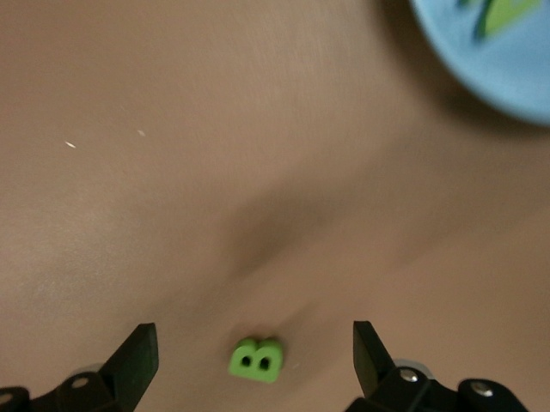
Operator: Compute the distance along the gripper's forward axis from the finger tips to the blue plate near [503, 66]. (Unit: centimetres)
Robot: 2.9 cm.
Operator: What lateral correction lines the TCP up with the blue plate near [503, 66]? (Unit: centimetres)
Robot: Right: 13.4 cm.
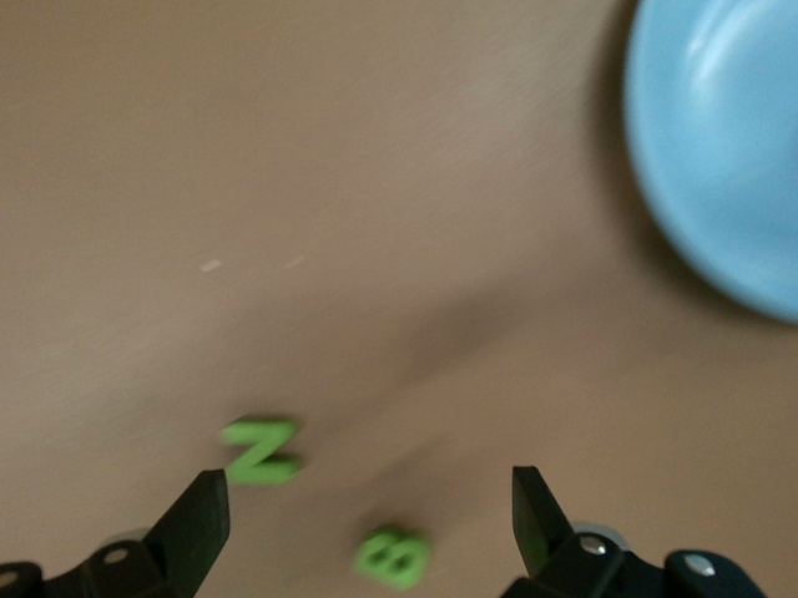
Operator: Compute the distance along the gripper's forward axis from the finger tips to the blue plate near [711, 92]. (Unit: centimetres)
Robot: 5.8 cm.
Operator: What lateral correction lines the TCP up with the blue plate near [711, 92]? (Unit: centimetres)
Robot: Right: 14.5 cm.
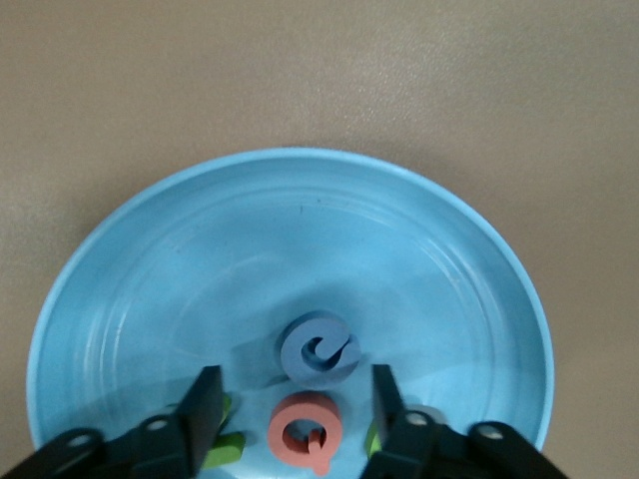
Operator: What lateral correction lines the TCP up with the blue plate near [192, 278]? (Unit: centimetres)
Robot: Left: 4.1 cm.
